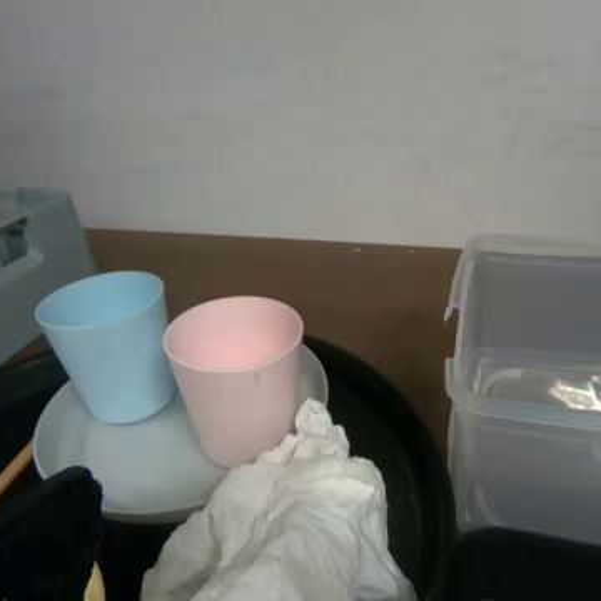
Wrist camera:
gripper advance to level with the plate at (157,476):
18.0 cm
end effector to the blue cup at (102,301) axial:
26.0 cm
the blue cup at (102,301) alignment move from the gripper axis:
left by 17.4 cm, down by 8.3 cm
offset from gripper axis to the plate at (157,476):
left by 12.1 cm, down by 16.2 cm
